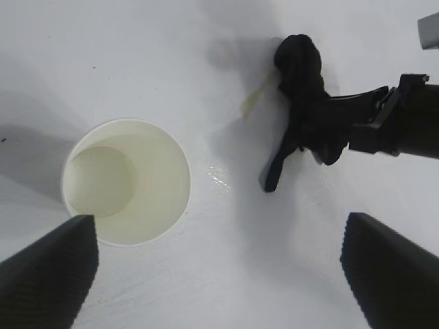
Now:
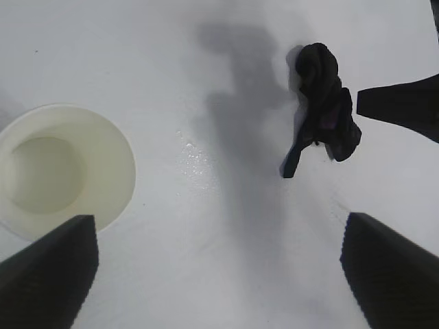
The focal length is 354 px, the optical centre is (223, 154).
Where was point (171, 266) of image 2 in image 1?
[210, 273]
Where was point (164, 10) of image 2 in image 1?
[210, 29]
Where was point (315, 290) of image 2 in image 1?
[347, 304]
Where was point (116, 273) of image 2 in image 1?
[160, 278]
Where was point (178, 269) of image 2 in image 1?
[216, 277]
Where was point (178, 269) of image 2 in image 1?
[216, 276]
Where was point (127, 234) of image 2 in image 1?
[171, 240]
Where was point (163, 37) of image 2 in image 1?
[208, 54]
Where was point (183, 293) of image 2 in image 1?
[220, 300]
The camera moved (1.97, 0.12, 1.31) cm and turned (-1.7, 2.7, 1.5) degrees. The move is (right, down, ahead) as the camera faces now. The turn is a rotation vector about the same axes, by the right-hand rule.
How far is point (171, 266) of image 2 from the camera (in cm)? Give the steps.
In image 1: (210, 273)
Lens distortion: small
Corrected for the turn = (210, 273) rotated by (1.7, -2.7, -1.5) degrees = (196, 262)
Parallax in x = 196 - 171 = 25 px
Pixels from centre = 196 - 223 = -27 px
Depth = (focal length · move right - pixels from centre · move ahead) / parallax = (354 · 1.97 - (-27) · 1.31) / 25 = (697.38 - (-35.37)) / 25 = 732.75 / 25 = 29.3 cm
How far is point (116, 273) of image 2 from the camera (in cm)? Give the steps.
In image 1: (160, 278)
Lens distortion: small
Corrected for the turn = (160, 278) rotated by (1.7, -2.7, -1.5) degrees = (146, 269)
Parallax in x = 146 - 116 = 30 px
Pixels from centre = 146 - 223 = -77 px
Depth = (focal length · move right - pixels from centre · move ahead) / parallax = (354 · 1.97 - (-77) · 1.31) / 30 = (697.38 - (-100.87)) / 30 = 798.25 / 30 = 26.6 cm
